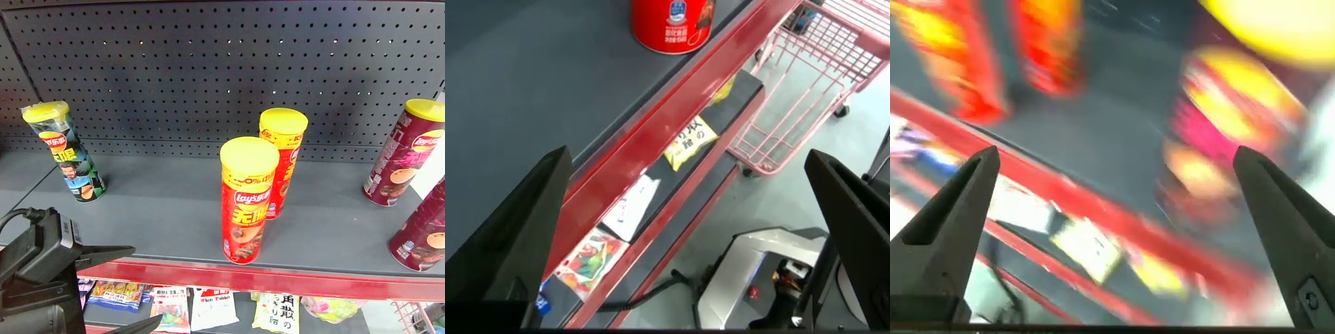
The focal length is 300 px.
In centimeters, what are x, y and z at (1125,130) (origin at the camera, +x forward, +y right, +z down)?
(35.5, 1.5, -4.2)

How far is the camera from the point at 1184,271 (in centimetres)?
30.4

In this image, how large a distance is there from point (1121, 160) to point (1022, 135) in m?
0.115

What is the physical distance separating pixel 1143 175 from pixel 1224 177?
0.360 ft

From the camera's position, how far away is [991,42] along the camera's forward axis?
0.451 meters

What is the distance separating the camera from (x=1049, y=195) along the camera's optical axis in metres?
0.330

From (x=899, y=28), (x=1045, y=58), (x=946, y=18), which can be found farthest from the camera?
(x=899, y=28)

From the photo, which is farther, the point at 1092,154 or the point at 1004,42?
the point at 1004,42

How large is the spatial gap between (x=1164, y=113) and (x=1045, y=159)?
0.155m

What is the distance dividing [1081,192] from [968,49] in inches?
7.22

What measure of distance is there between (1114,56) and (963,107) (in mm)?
219

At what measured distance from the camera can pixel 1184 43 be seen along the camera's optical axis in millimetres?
473

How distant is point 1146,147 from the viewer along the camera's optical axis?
34.0 cm

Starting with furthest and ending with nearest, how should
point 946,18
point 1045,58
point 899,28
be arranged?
point 899,28 > point 1045,58 > point 946,18

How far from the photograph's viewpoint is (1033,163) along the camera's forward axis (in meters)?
0.322

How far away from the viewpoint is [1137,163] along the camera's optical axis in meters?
0.327

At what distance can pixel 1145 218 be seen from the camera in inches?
11.54

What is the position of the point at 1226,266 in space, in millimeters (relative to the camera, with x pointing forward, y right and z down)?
(283, 103, 90)

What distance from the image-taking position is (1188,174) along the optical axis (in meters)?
0.227

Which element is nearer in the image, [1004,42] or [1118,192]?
[1118,192]

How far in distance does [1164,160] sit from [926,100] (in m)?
0.306

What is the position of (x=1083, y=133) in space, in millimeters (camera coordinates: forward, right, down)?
(346, -33, -37)

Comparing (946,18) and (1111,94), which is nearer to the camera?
(946,18)
